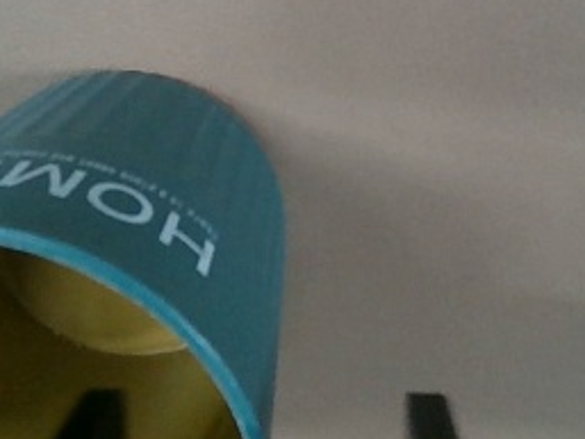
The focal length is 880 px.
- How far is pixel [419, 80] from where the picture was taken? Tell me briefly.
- The range from the camera to pixel [419, 80] is 7.9 inches.
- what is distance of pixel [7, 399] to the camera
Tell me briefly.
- The camera is separated from pixel [7, 399] by 8.2 inches.
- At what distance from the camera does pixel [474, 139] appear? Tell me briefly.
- In this image, the depth of pixel [474, 139] is roughly 8.1 inches.
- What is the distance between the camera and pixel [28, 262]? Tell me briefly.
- Pixel [28, 262] appears at a camera distance of 8.8 inches.
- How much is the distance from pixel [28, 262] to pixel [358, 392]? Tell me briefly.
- The distance from pixel [28, 262] to pixel [358, 392] is 3.6 inches.
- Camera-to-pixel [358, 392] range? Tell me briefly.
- The camera sees pixel [358, 392] at a depth of 9.3 inches.
